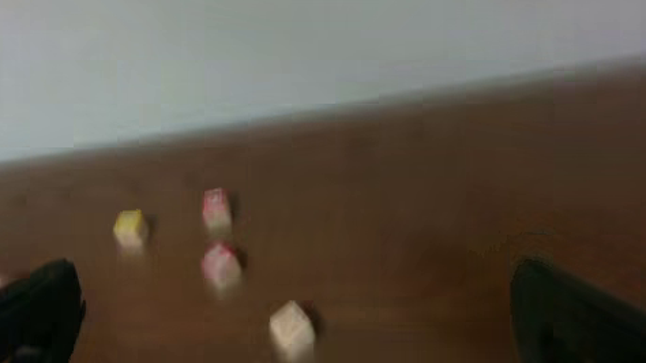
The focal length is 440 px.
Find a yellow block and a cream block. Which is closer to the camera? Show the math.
Yellow block: at (130, 225), depth ≈ 55.2 cm
Cream block: at (290, 329), depth ≈ 40.8 cm
Comparison: 40.8 < 55.2
Answer: cream block
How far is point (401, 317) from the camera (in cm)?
42.5
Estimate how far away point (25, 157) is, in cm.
78.5
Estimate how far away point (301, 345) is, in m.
0.417
